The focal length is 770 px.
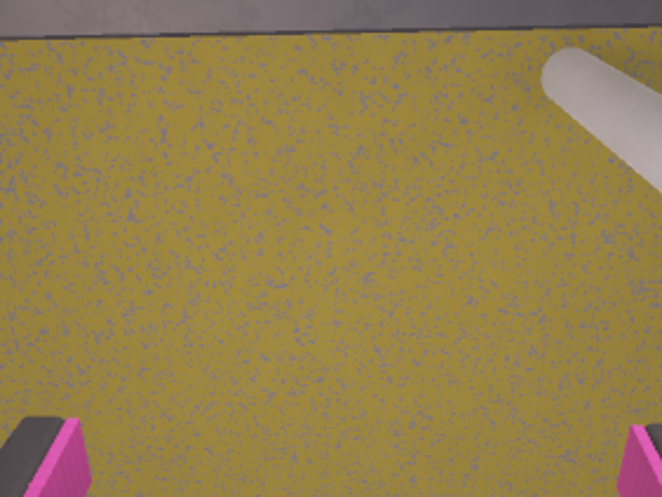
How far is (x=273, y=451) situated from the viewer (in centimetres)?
159.7

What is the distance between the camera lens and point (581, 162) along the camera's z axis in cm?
135.8

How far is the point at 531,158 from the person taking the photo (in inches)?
53.28

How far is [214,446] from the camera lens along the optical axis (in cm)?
158.8

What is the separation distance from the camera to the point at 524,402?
1561mm

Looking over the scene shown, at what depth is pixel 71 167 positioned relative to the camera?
1.345 metres

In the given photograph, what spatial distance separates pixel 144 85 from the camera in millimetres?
1293

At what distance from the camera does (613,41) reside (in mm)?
1277
